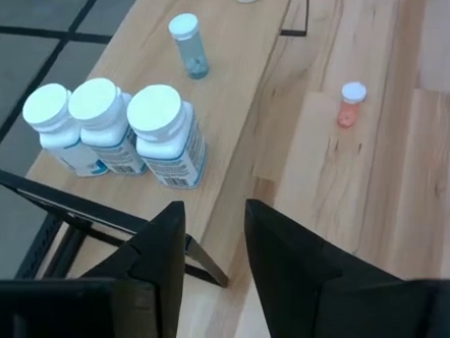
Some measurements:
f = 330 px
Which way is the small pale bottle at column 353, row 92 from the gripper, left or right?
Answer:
Right for the small pale bottle at column 353, row 92.
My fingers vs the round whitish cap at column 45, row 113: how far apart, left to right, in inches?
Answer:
That's 4.5 in left.
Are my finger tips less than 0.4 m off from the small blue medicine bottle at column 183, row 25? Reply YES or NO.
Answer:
YES.
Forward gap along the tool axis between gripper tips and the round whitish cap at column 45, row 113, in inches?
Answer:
5.8 in ahead.
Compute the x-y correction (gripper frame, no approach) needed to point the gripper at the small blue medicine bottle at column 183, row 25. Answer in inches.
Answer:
Go 0.4 in left and 2.6 in up.
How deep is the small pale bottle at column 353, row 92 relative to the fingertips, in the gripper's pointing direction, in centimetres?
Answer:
The small pale bottle at column 353, row 92 is 29.0 cm ahead.
